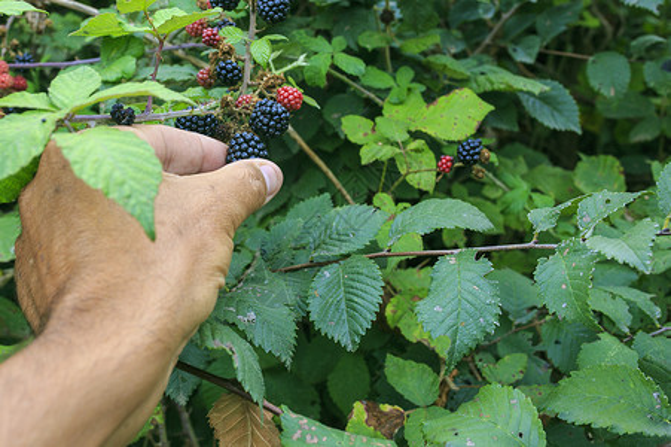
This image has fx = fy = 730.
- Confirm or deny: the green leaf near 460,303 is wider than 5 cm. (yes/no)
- no
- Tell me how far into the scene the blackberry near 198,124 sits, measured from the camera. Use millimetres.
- It's roughly 375 mm from the lens.
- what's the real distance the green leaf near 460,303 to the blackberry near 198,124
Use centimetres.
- The distance is about 15.9 cm.
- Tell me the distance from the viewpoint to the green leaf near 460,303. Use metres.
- That's 0.340 m.
